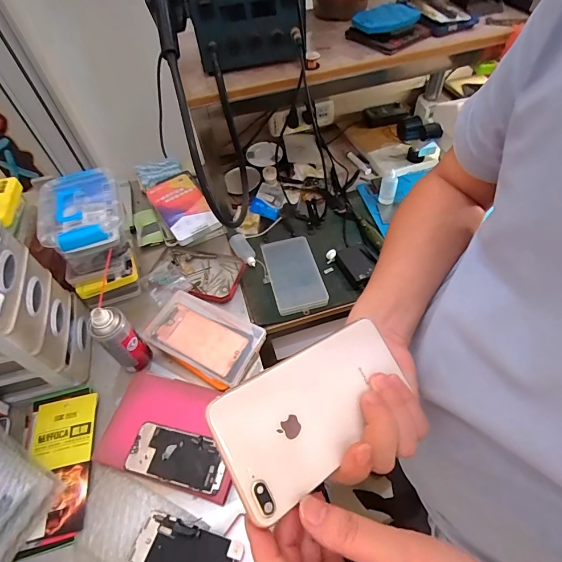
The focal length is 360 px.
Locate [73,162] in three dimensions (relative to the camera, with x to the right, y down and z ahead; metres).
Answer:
(-0.872, -0.499, 1.520)

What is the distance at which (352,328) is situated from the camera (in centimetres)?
29.0

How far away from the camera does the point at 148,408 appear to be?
552mm

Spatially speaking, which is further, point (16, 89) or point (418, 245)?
point (16, 89)

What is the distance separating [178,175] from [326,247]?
0.380m

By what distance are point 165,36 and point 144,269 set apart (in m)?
0.437

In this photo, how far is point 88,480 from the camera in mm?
513

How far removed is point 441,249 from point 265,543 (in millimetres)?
296

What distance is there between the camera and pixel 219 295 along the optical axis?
2.262 feet

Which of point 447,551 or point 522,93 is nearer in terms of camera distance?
point 447,551

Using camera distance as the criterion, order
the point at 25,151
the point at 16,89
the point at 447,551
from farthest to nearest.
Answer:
the point at 25,151 > the point at 16,89 > the point at 447,551

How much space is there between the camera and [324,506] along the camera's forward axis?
0.207 meters

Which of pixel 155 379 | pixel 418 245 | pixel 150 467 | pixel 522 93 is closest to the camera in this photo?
pixel 522 93

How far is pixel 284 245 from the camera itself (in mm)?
774

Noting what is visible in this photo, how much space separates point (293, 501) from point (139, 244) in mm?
674

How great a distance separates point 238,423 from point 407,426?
0.120 meters

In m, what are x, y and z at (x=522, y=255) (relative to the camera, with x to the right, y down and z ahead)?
(0.170, -0.018, 0.255)

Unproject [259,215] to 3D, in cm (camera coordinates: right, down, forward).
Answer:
(-4.9, -15.0, 82.7)

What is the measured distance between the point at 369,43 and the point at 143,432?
772 millimetres

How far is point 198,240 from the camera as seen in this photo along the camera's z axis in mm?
766

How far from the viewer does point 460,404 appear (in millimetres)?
268

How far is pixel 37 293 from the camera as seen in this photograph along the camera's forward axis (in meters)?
0.535

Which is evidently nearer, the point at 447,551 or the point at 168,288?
the point at 447,551
